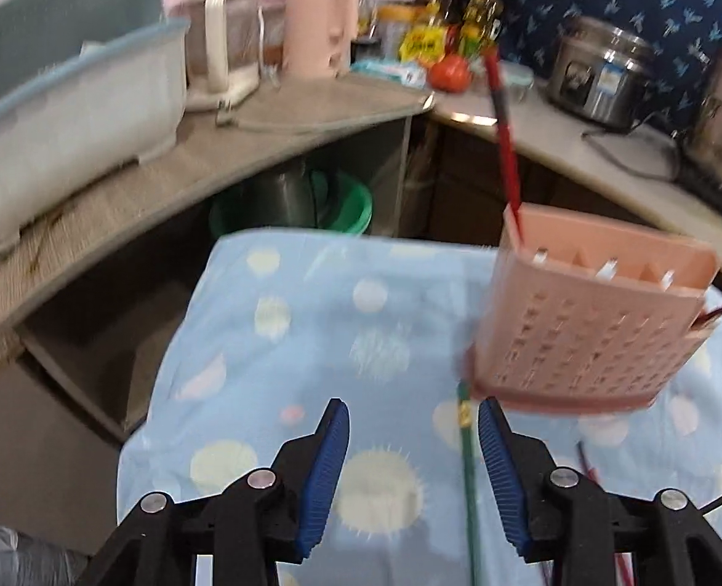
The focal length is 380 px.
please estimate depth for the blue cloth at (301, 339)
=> about 0.319 m
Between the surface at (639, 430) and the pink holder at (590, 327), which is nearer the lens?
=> the pink holder at (590, 327)
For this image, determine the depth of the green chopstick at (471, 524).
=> about 0.214 m
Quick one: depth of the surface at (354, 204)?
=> about 0.789 m
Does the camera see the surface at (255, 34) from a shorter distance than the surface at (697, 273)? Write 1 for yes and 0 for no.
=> 0
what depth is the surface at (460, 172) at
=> about 0.828 m
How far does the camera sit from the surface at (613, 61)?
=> about 0.572 m
